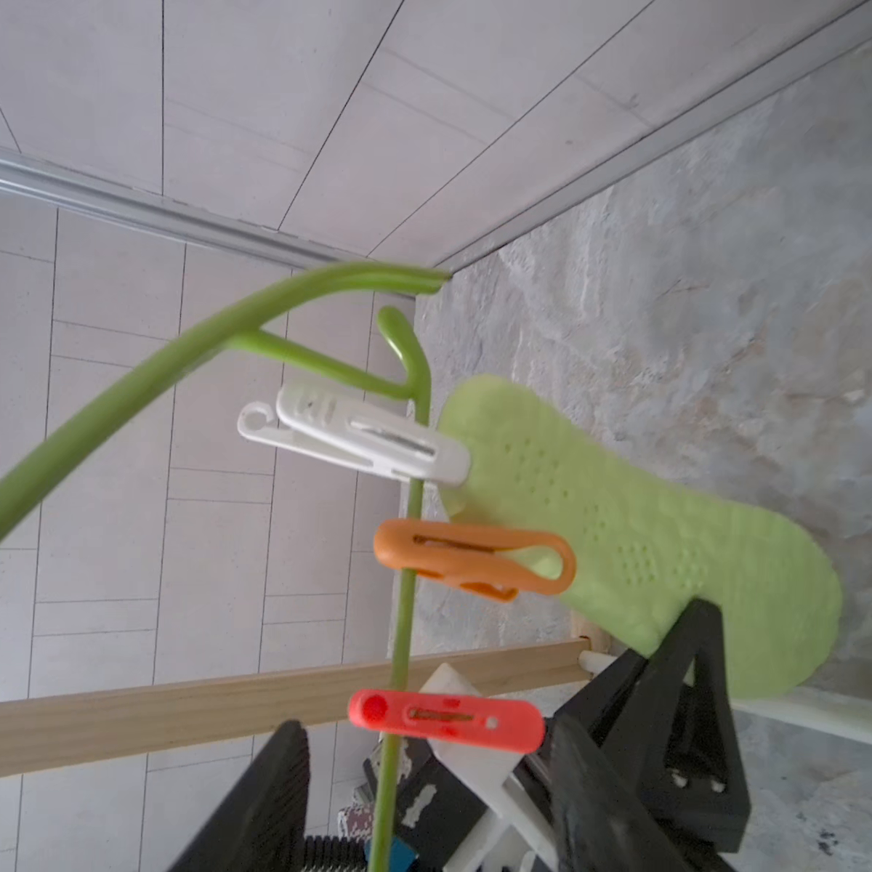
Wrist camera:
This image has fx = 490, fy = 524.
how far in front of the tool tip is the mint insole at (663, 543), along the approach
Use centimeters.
9.6
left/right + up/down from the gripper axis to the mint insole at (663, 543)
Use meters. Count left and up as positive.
-0.094, -0.024
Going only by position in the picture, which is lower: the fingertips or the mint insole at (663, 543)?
the fingertips
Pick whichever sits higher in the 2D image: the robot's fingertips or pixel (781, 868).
the robot's fingertips
